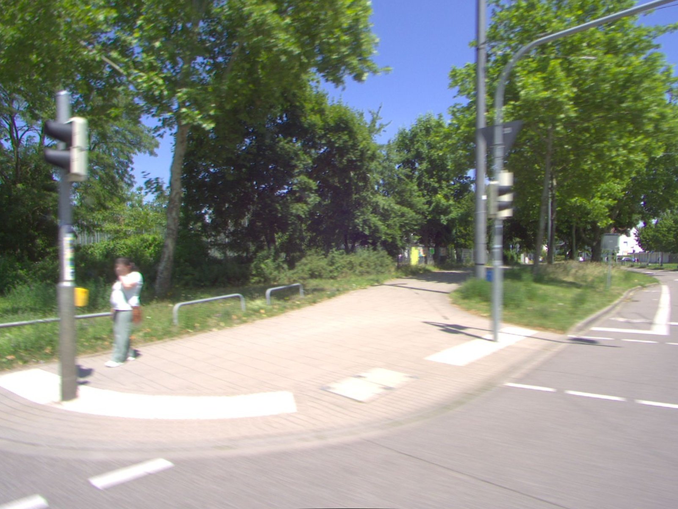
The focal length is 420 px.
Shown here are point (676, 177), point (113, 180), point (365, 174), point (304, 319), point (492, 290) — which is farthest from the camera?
point (676, 177)

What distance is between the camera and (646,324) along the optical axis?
10231 millimetres

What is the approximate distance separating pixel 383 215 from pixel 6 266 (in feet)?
59.6

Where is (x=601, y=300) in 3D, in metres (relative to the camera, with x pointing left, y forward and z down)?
(-9.11, 14.25, 1.52)

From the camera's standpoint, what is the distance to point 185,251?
17.1 m

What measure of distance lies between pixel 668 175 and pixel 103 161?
48102mm

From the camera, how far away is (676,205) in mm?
39127

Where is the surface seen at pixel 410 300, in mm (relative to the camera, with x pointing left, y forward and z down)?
(-2152, 12486, 1335)

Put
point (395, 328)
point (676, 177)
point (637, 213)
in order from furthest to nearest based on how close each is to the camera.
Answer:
point (637, 213) > point (676, 177) > point (395, 328)

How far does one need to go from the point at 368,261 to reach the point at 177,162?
1033cm

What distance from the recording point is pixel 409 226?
76.5 ft

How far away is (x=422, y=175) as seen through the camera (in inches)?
1107

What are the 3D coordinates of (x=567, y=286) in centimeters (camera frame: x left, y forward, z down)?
(-957, 1723, 127)

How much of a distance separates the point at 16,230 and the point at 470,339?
1942 centimetres

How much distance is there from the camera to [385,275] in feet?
66.5

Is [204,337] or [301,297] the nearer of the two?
[204,337]

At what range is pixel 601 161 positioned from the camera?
65.0 feet

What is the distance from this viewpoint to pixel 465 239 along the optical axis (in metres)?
40.5

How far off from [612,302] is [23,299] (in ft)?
60.4

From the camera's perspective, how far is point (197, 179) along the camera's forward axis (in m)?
18.3

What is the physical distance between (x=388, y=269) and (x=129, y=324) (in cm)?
1638

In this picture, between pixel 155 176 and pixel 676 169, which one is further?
pixel 676 169

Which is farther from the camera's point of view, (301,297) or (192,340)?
(301,297)
